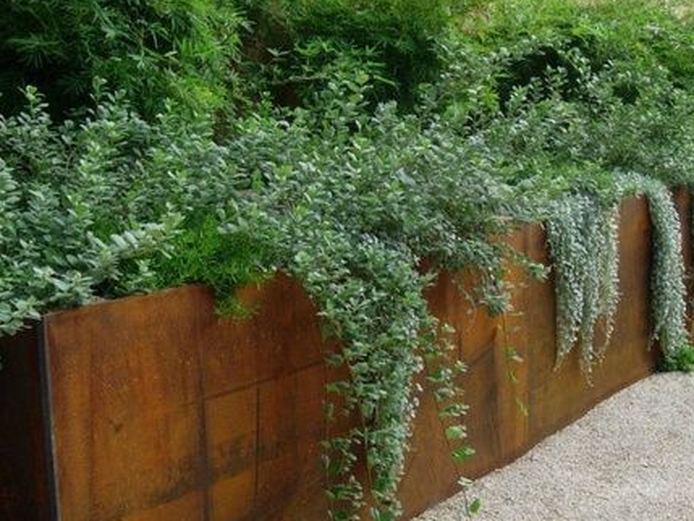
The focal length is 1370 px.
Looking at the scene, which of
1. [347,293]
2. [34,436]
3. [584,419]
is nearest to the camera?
[34,436]

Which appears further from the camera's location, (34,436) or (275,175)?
(275,175)

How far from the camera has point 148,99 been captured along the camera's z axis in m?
4.05

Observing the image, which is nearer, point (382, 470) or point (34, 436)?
point (34, 436)

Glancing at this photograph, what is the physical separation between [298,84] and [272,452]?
7.12 feet

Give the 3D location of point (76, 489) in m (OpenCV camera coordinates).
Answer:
(-0.51, 0.43, 2.62)

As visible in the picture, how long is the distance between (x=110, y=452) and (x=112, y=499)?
0.09 metres

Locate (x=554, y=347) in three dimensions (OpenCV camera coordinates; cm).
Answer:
(71, 30, 467)

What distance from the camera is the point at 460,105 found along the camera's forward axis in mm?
4689

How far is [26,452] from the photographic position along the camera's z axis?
2.58m

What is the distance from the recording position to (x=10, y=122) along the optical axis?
3.52m

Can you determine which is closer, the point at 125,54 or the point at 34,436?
the point at 34,436

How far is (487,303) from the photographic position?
150 inches

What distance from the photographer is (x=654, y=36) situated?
6.76 m

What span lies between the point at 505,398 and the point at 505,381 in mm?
58

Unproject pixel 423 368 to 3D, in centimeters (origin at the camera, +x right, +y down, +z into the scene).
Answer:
(21, 29, 375)

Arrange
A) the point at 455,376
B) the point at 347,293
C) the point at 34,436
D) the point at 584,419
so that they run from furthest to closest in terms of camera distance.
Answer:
1. the point at 584,419
2. the point at 455,376
3. the point at 347,293
4. the point at 34,436

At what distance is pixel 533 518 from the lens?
394 cm

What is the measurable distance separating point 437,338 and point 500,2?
2448 mm

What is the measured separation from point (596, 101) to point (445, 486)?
2560mm

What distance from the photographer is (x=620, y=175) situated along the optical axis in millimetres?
5344

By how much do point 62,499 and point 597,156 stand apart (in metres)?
3.54

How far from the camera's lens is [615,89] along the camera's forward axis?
6.39 metres
